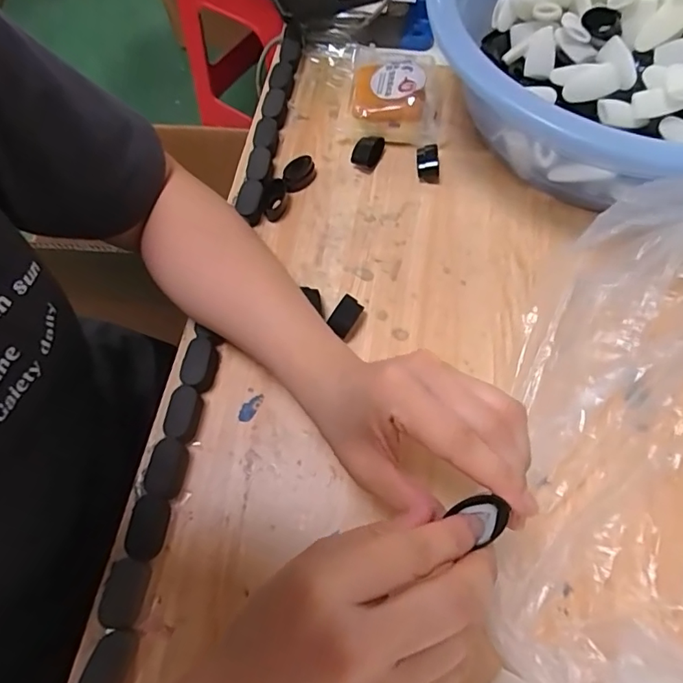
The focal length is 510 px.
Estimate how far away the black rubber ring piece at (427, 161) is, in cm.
44.4
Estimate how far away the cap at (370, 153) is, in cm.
45.3
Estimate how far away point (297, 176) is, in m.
0.436
